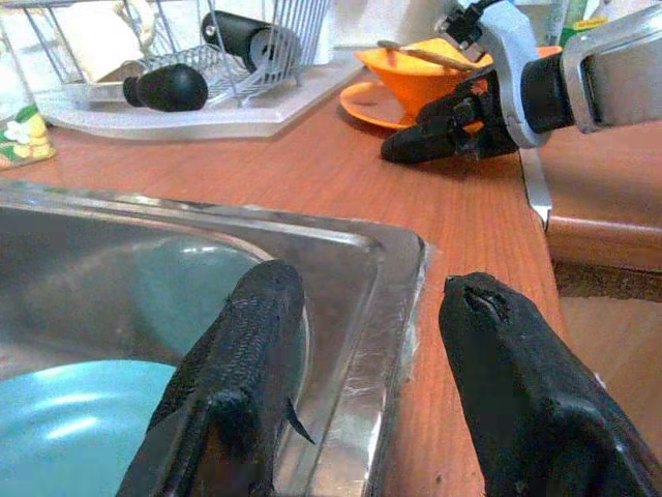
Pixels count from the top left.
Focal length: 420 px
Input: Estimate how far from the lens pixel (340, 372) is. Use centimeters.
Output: 16.2 cm
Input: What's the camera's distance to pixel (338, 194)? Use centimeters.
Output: 29.9 cm
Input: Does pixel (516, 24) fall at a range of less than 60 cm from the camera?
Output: yes
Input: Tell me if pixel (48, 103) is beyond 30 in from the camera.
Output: no
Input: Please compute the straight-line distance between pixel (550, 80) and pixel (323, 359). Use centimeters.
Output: 20.8 cm
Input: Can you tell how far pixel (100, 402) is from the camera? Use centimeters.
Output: 29.0 cm
